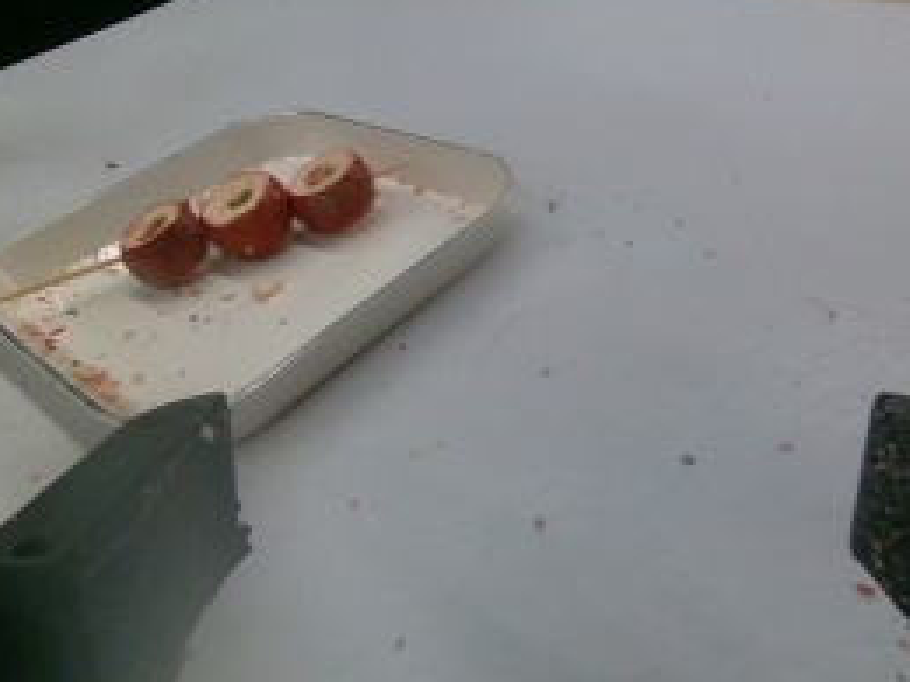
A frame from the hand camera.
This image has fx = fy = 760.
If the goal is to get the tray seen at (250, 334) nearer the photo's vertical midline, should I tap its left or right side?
left

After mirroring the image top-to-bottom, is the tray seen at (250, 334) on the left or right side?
left

